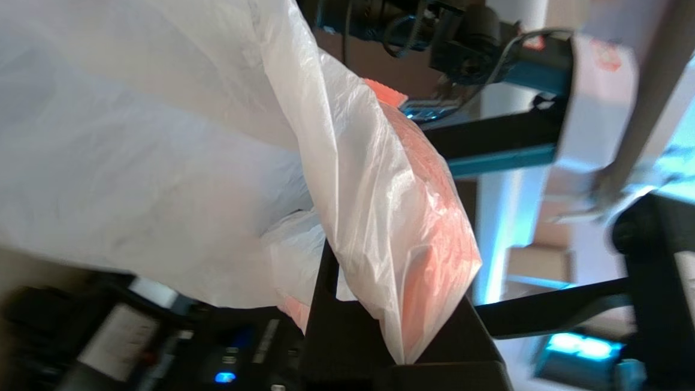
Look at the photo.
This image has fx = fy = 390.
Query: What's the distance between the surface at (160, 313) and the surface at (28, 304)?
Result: 0.209 m
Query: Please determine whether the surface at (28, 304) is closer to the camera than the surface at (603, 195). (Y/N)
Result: Y
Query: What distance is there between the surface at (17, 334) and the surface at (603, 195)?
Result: 1.496 m
